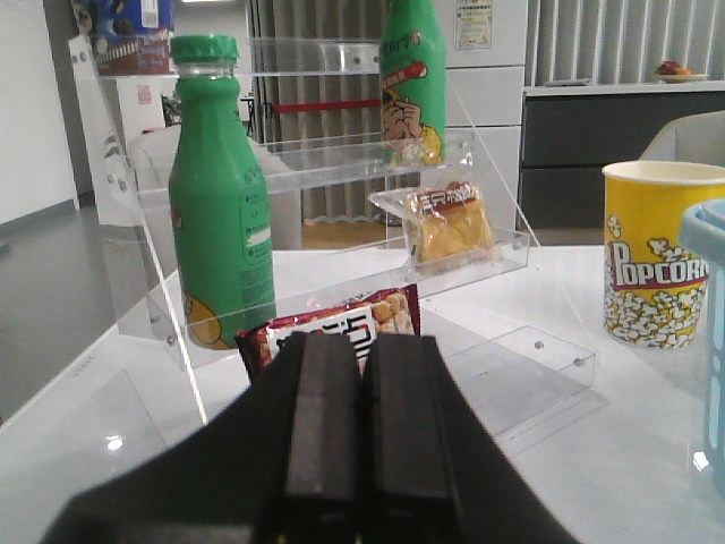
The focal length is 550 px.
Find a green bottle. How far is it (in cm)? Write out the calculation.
Location: (218, 184)
Edge pixels: (169, 196), (266, 185)
Apparent span = √((266 - 169)² + (196 - 185)²) = 98 px
True span ≈ 6.3 cm
Distance = focal length · true span / apparent span = 550 · 6.3 / 98 = 35.4 cm
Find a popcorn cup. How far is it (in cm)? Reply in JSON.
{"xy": [655, 280], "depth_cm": 55.0}
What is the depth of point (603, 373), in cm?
53.5
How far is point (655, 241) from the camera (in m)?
0.54
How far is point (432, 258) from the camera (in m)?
0.49
